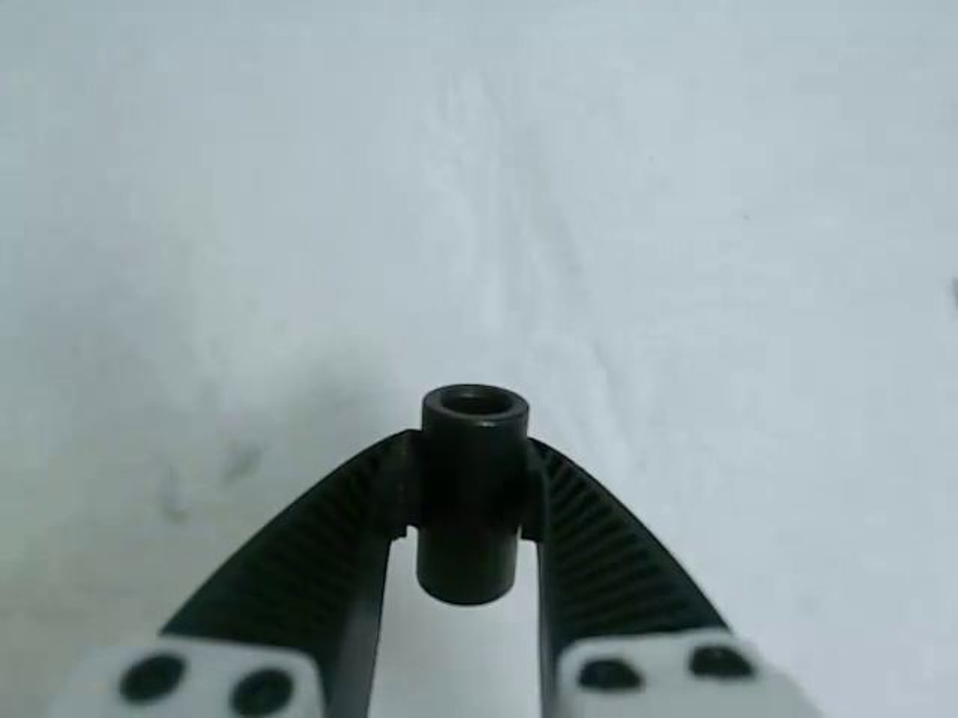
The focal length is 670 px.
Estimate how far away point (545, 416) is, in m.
0.181
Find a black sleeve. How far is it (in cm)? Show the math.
Position in the image: (475, 485)
Edge pixels: (472, 605), (478, 385)
Size in pixels = √((478 - 472)² + (605 - 385)²) = 220 px
Physical size ≈ 4.3 cm
Depth = focal length × physical size / size in pixels = 670 × 4.3 / 220 = 13.1 cm
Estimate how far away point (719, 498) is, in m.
0.174
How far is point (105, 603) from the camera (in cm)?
17.8
